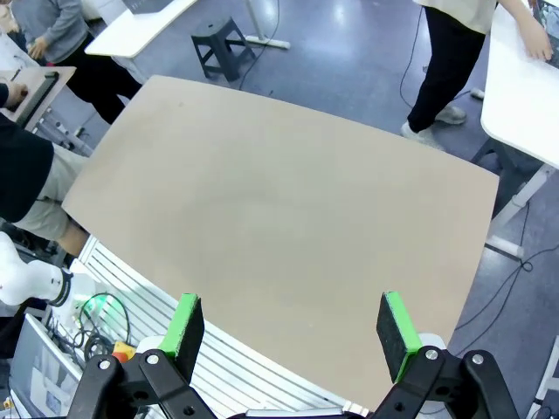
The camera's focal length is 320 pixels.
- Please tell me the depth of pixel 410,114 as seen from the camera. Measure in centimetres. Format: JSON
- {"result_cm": 156.3}
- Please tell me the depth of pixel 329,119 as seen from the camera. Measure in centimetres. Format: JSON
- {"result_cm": 79.6}
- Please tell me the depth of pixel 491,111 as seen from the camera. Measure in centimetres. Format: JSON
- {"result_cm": 70.9}
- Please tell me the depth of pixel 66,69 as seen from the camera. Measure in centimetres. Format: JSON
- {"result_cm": 136.5}
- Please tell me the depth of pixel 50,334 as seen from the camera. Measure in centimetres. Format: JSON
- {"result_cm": 86.1}
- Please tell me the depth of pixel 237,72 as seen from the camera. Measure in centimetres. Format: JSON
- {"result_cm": 221.2}
